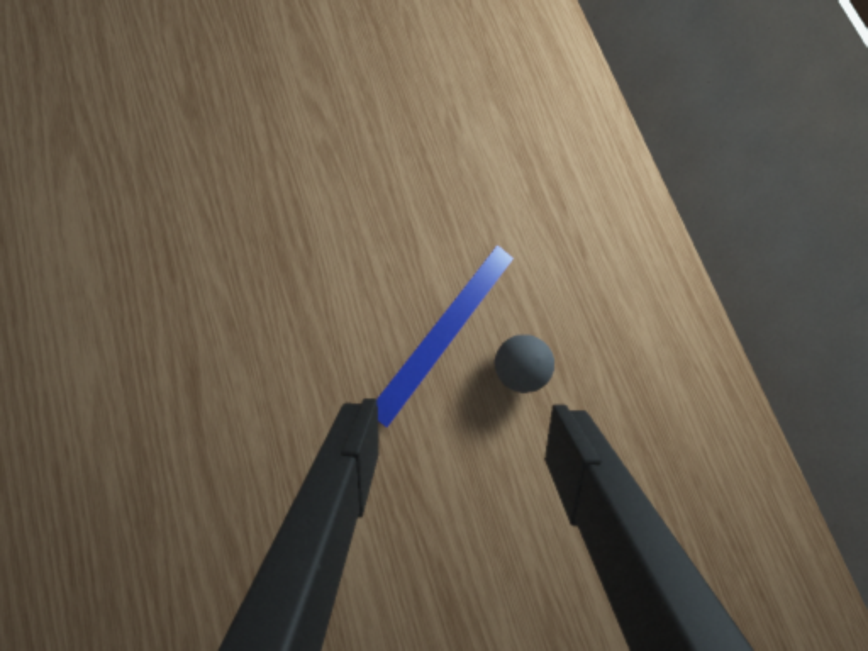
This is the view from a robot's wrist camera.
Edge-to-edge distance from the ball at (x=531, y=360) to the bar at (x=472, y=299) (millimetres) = 32 mm
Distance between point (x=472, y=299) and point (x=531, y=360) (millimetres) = 71 mm
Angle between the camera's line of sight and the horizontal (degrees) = 69 deg
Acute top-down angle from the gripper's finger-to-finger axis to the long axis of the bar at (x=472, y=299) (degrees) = 55 deg
